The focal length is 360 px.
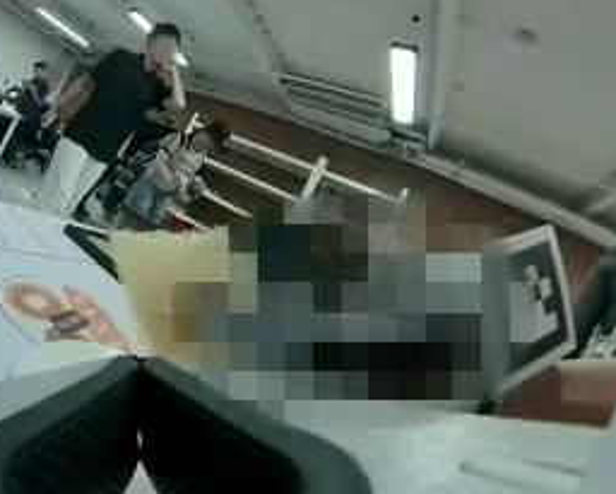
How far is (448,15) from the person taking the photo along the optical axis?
7.790ft

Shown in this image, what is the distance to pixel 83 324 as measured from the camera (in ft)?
0.928

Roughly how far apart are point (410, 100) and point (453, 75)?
0.495m

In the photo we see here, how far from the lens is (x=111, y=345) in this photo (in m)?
0.285

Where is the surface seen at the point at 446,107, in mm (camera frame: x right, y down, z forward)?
(1514, -1369, 3873)

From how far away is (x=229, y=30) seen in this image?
3.672 m

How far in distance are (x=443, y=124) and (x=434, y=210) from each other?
37.95 inches

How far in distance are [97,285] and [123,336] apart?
10.4 cm

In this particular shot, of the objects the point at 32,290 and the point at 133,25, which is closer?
the point at 32,290

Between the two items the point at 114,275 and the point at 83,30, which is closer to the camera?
the point at 114,275

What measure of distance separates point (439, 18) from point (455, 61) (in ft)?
2.579

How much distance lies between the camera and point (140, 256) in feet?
0.544

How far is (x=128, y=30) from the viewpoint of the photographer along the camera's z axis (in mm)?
3863

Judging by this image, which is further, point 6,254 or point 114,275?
point 114,275

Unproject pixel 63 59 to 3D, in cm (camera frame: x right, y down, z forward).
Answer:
(-318.1, -261.9, 375.7)

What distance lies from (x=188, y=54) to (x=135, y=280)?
5.179m

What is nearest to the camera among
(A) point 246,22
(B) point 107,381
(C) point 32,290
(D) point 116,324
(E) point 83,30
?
(B) point 107,381

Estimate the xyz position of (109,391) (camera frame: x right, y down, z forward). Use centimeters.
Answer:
(-4.9, 4.1, 8.5)

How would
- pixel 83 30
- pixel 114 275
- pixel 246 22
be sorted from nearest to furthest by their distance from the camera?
1. pixel 114 275
2. pixel 246 22
3. pixel 83 30

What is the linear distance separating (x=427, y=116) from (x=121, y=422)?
4346mm

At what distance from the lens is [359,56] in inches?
138.73

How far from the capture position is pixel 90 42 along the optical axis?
3.790 meters

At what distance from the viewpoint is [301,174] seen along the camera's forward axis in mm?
4513
